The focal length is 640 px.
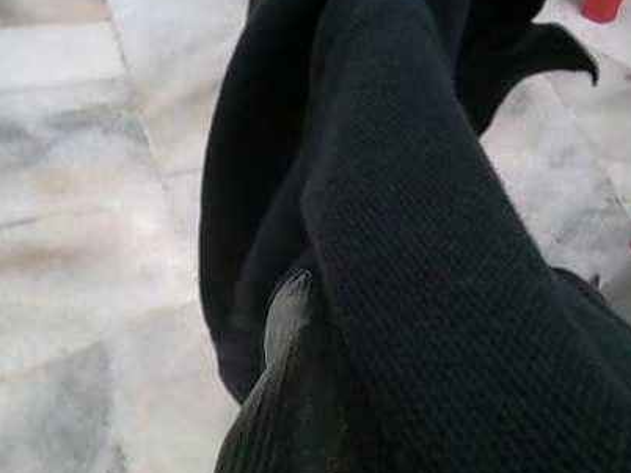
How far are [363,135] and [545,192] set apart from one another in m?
0.944

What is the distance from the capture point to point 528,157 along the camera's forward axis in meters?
0.973

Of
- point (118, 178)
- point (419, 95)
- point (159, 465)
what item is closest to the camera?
point (419, 95)

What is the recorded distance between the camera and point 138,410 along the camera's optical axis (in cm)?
77.3

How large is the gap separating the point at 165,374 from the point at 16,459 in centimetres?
18.6

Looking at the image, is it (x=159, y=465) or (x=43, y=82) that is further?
(x=43, y=82)

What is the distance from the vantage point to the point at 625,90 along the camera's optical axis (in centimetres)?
104.1

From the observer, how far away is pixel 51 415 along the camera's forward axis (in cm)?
76.4

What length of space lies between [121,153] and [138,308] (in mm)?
231

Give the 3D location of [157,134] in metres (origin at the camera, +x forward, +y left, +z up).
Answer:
(0.929, 0.223, 0.145)

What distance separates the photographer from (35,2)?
3.307 feet

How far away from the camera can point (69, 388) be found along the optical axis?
0.778 m

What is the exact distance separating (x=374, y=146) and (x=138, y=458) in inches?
29.97

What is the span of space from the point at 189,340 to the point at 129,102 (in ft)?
1.204

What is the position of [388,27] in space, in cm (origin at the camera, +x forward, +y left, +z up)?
(9.4, -1.1, 3.1)

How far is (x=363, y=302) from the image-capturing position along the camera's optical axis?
6.0 centimetres

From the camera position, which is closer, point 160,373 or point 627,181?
point 160,373

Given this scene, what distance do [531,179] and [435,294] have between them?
95.9cm

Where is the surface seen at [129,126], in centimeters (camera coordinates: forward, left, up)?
(93.1, 26.3, 15.6)

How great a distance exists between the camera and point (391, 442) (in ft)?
0.183

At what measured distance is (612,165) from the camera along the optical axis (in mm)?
977

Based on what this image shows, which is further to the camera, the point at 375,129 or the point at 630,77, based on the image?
the point at 630,77

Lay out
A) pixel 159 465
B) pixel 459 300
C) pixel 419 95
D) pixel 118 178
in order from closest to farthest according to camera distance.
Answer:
pixel 459 300 < pixel 419 95 < pixel 159 465 < pixel 118 178
